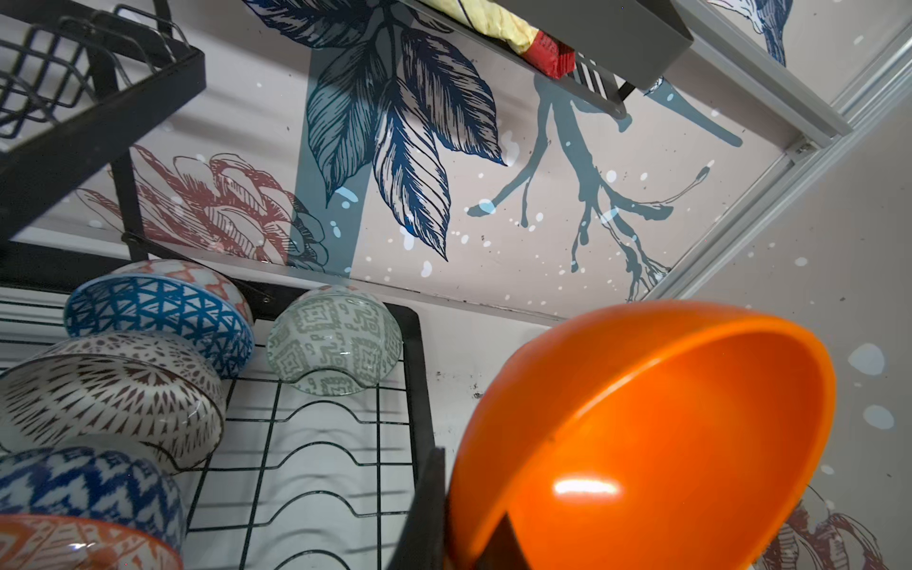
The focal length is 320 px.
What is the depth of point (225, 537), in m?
0.223
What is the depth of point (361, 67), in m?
0.341
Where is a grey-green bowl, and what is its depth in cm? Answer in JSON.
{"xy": [336, 340], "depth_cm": 34.8}
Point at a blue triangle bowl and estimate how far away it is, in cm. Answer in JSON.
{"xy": [157, 312], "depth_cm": 22.7}
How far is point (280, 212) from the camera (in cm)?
42.0
